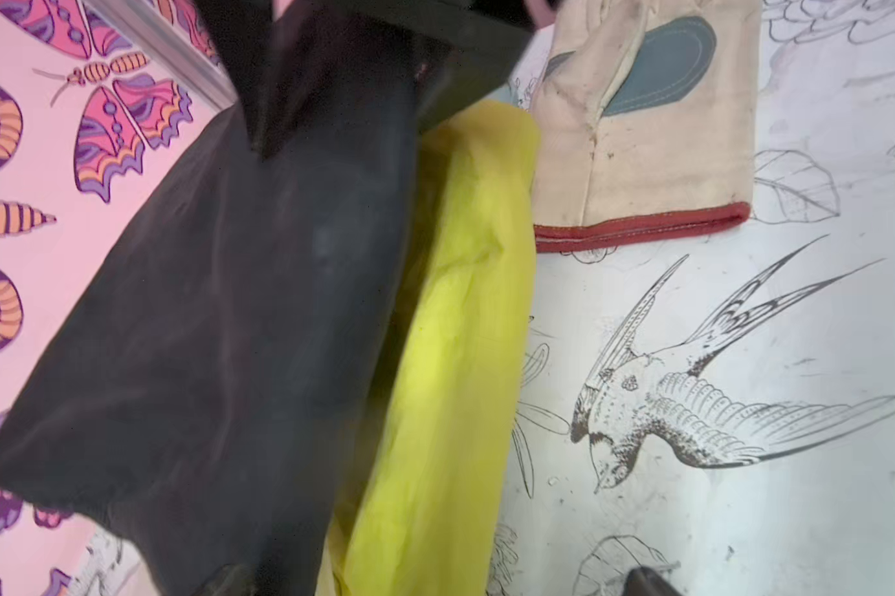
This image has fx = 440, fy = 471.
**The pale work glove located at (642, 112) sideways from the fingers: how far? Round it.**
13 centimeters right

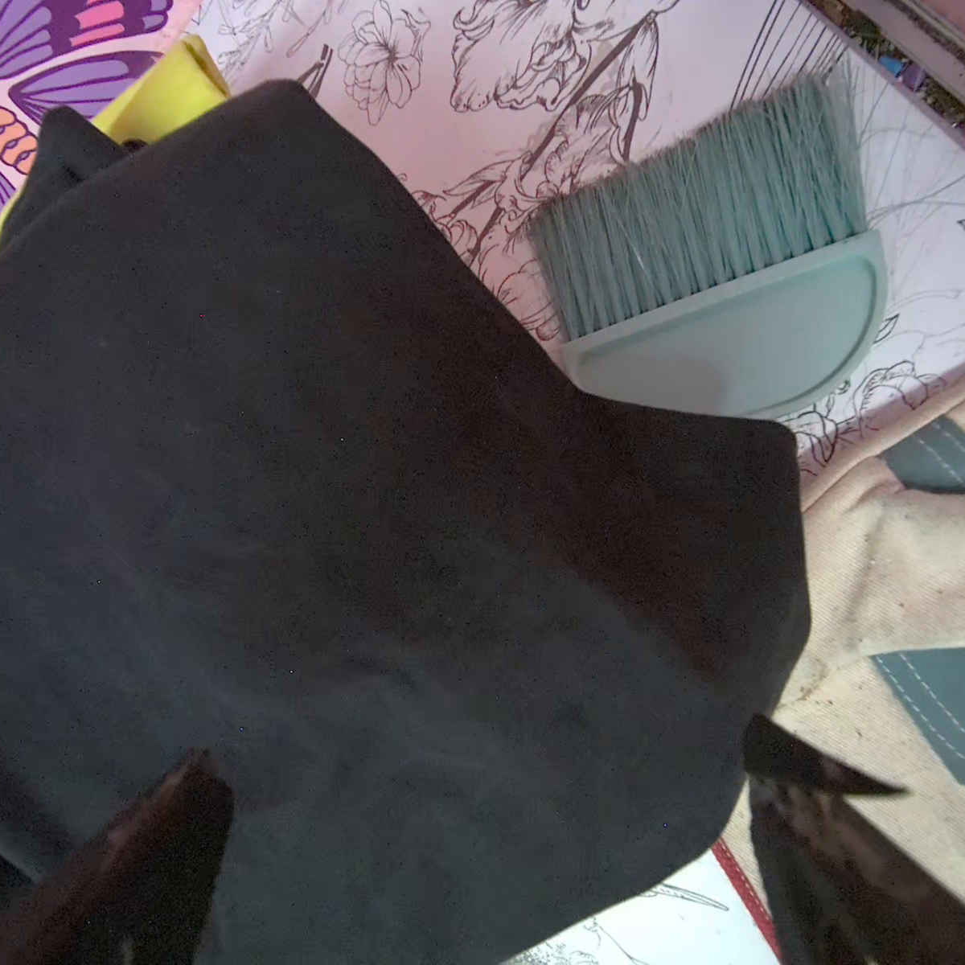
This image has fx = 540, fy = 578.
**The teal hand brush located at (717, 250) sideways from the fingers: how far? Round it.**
9 centimeters right

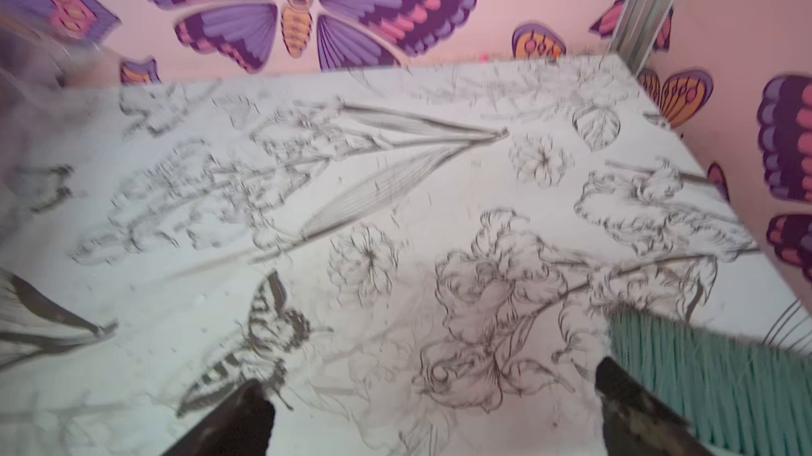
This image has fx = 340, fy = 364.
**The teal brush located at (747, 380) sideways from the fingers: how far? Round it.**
18 centimeters right

